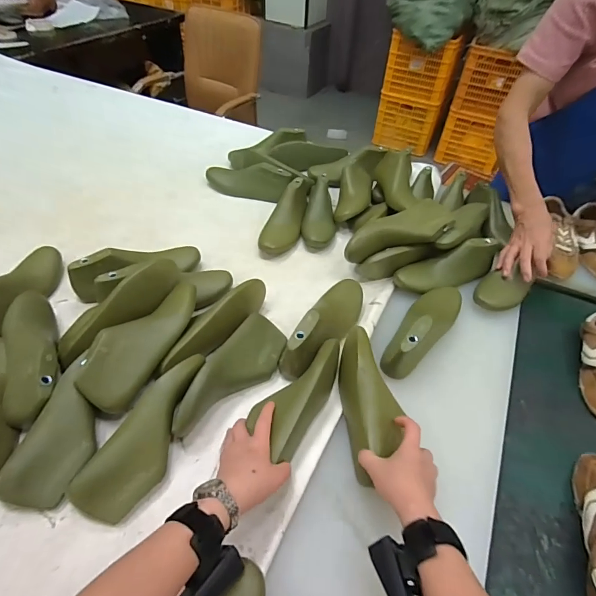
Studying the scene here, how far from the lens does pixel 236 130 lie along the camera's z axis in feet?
4.25

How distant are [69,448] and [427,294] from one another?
626 mm

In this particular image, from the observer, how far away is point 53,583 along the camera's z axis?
0.43 metres

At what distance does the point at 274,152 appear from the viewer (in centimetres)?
98.0

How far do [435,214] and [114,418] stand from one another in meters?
0.68

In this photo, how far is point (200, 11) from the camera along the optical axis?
183.8 cm

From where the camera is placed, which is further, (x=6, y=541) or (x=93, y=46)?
(x=93, y=46)

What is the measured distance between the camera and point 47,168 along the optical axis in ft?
3.57

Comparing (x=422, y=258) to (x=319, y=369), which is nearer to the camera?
(x=319, y=369)

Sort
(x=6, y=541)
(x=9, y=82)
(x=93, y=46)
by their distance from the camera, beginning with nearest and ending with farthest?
1. (x=6, y=541)
2. (x=9, y=82)
3. (x=93, y=46)

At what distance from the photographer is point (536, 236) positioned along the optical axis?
73.0 centimetres

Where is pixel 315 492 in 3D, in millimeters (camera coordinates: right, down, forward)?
(24, 257, 503)

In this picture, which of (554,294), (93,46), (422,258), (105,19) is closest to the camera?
(422,258)

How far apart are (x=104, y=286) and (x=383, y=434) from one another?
513mm

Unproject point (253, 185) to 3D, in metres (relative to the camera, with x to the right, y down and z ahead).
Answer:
(-0.112, -0.280, 0.948)

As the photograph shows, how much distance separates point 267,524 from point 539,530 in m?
0.38

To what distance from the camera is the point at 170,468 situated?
514mm

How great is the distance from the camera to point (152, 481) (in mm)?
495

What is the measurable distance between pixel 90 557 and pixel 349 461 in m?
0.33

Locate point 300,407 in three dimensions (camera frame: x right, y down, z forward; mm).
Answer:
(3, 149, 518)

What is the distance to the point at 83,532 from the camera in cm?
46.2

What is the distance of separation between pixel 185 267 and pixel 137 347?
228mm

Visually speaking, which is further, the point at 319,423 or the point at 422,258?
the point at 422,258
